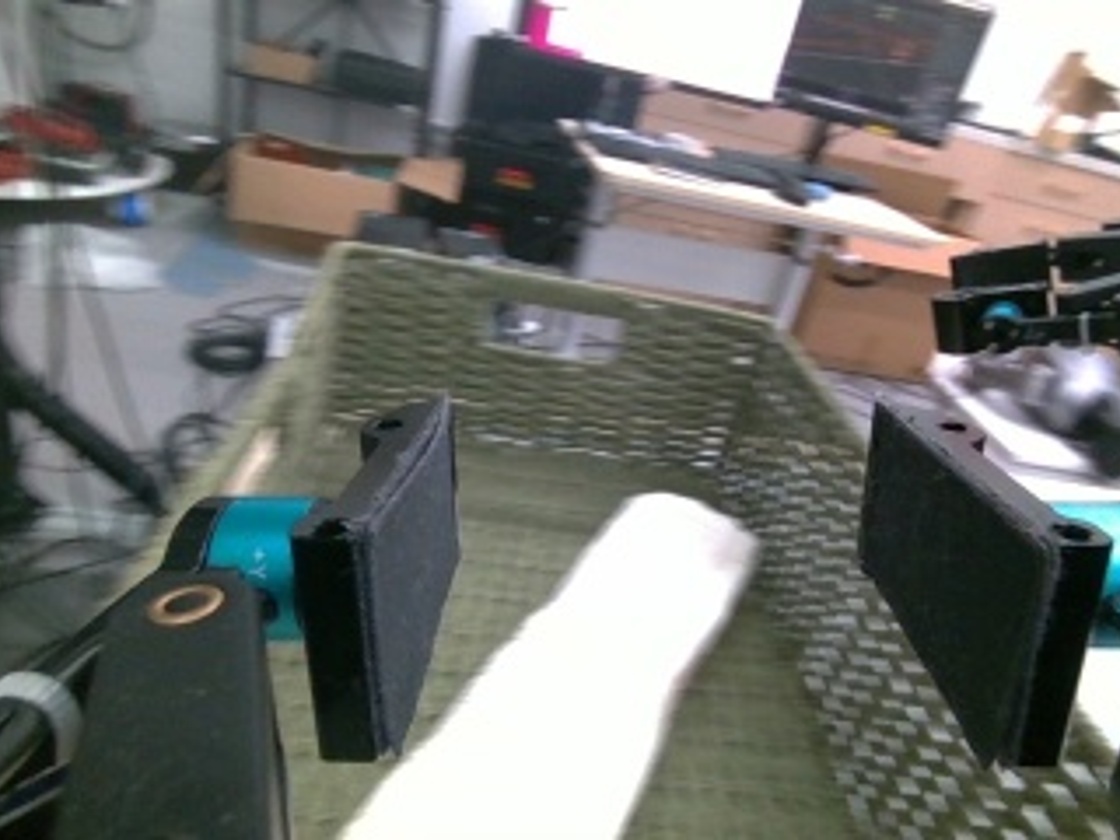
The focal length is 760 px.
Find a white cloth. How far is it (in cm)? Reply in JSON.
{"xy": [533, 761], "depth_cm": 27.0}
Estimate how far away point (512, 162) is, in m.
2.756
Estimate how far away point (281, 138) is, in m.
2.704
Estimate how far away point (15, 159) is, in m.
2.191
